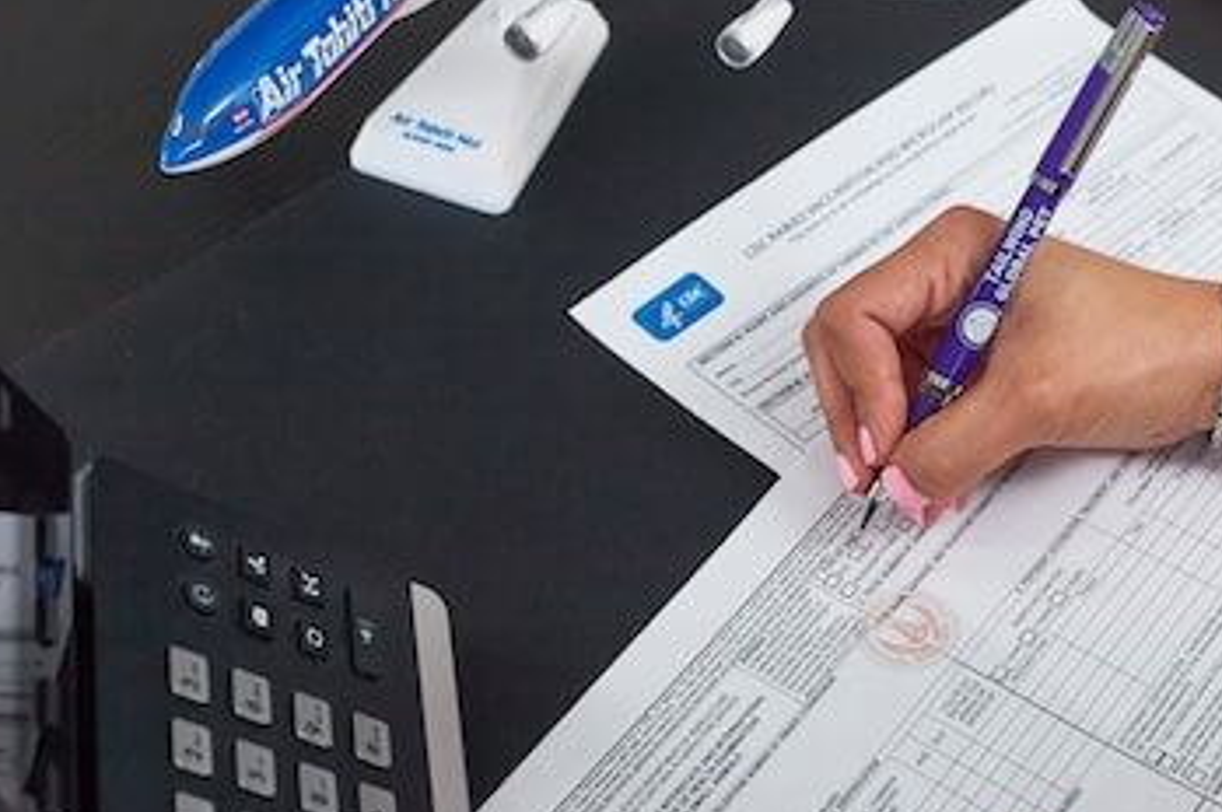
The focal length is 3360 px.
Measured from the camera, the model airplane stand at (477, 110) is 89.4 cm away.
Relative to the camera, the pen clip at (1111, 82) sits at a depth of 80.1 cm.
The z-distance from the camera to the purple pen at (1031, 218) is 82.0 cm.
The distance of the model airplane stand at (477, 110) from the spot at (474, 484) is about 11.6 cm.
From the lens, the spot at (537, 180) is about 90.0 cm away.
